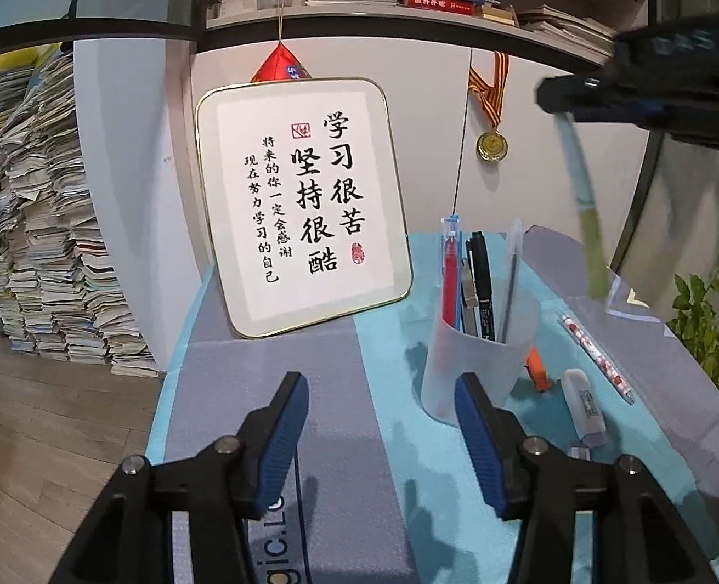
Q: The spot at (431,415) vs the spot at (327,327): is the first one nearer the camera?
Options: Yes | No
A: Yes
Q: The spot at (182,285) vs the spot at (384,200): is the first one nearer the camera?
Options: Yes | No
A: No
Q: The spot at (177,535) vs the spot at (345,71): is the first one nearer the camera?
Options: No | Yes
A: Yes
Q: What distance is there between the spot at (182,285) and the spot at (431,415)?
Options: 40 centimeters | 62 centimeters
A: 62 centimeters
